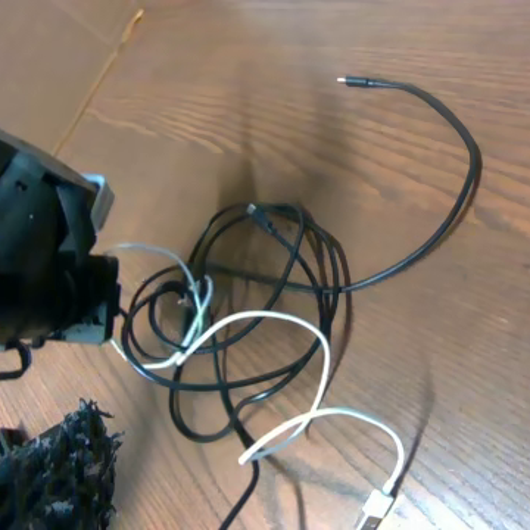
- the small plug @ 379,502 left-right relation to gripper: right
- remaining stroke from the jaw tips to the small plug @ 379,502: 0.13 m
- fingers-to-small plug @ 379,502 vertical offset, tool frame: down by 0.18 m
